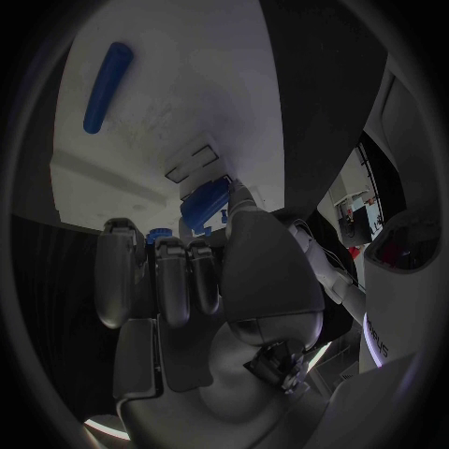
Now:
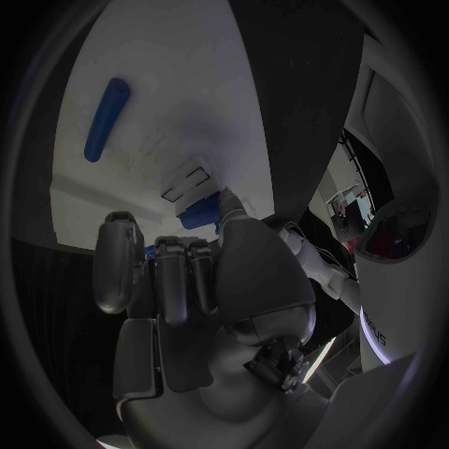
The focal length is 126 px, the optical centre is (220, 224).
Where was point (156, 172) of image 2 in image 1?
[160, 149]
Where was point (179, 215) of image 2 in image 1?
[183, 198]
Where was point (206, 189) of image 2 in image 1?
[213, 172]
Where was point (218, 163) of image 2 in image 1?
[228, 144]
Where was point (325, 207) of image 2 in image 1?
[333, 209]
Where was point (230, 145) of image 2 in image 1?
[243, 125]
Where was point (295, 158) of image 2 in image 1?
[311, 151]
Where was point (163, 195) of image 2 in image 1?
[166, 175]
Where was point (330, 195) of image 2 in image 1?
[339, 198]
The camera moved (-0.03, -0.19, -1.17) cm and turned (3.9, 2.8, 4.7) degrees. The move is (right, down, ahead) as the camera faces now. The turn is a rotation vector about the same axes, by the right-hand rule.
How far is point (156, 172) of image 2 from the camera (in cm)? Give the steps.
Same point in image 1: (160, 149)
Lens distortion: too large to triangulate
Depth ≈ 11.3 cm
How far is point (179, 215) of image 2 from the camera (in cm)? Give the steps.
Same point in image 1: (183, 198)
Lens distortion: small
Without the rotation = (183, 198) rotated by (-3.9, -2.8, -4.7) degrees = (175, 210)
Parallax in y = 210 − 215 = -5 px, too small to triangulate
Depth ≈ 16.2 cm
